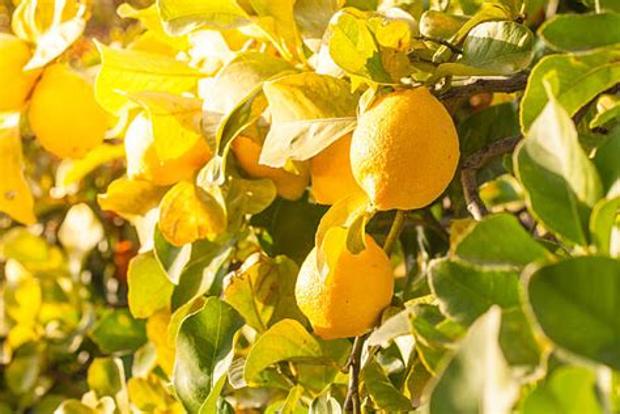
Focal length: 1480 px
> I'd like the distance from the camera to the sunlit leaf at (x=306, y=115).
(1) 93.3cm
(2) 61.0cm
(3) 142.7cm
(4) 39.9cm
(1) 93.3cm
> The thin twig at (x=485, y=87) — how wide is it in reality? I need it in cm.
0.8cm.
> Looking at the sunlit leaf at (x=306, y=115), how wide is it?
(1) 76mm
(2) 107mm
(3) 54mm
(3) 54mm
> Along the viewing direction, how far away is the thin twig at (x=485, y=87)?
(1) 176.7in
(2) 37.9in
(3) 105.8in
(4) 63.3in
(2) 37.9in
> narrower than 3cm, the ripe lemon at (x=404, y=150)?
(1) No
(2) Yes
(1) No
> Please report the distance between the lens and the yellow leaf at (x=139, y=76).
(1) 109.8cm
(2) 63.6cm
(1) 109.8cm
